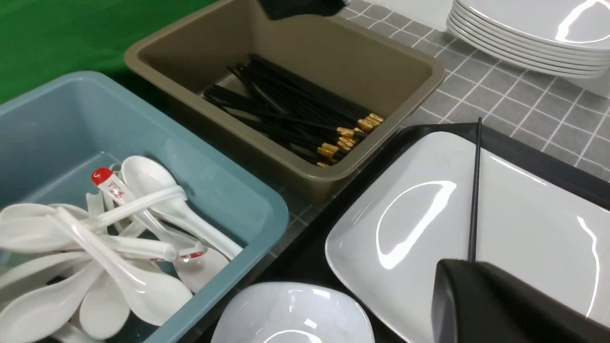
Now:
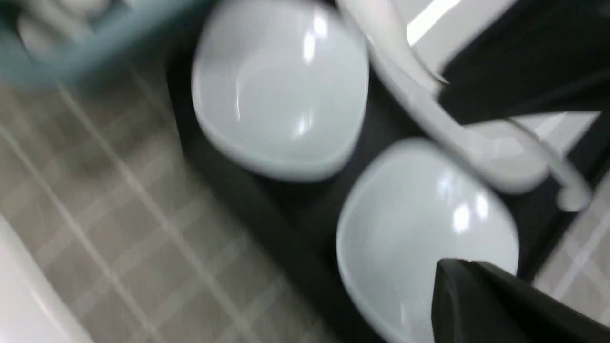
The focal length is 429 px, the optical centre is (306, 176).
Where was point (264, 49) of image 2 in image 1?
[266, 307]
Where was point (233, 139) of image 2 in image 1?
out of view
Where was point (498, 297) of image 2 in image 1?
on the gripper
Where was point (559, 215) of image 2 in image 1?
out of view
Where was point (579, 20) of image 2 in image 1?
moved
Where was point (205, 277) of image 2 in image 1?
out of view
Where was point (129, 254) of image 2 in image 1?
out of view
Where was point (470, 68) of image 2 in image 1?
moved
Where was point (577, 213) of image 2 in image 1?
out of view
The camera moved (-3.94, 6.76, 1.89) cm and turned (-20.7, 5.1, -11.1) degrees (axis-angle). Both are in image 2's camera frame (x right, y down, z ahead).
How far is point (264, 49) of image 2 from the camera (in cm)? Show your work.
Same point in image 1: (266, 307)
Lens distortion: small
Corrected for the turn = (266, 307) rotated by (20.7, -5.1, 11.1) degrees = (220, 136)
Disparity in y = 136 - 49 = 87 px
Pixels from centre = 136 - 176 = -40 px
Depth = (focal length * move down - pixels from centre * move ahead) / disparity = (429 * 6.76 - (-40) * 1.89) / 87 = (2900.04 - (-75.6)) / 87 = 2975.64 / 87 = 34.2 cm
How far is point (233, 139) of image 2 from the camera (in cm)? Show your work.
Same point in image 1: out of view, so can't triangulate
Estimated depth ~ 31.5 cm
